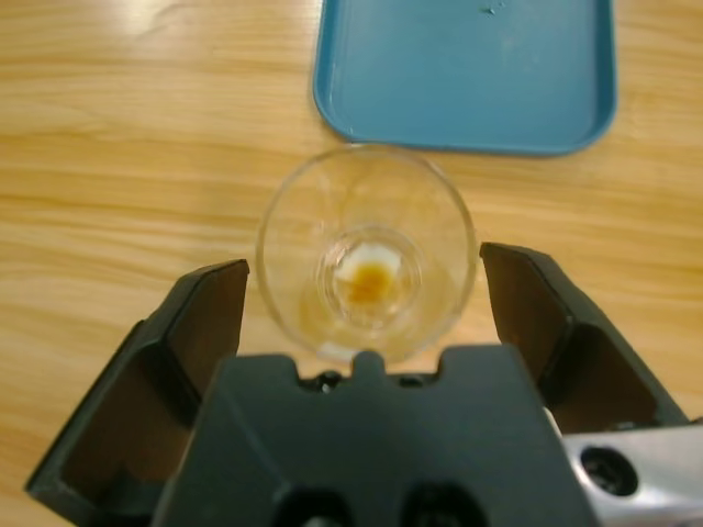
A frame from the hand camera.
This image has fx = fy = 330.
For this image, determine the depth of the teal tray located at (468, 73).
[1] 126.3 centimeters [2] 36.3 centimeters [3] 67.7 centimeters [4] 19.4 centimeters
4
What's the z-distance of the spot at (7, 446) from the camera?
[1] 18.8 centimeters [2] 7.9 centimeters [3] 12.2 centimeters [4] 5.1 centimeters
1
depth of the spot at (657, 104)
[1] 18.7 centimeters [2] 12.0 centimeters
1
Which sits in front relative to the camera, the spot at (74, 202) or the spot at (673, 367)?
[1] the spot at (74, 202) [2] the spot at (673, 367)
2
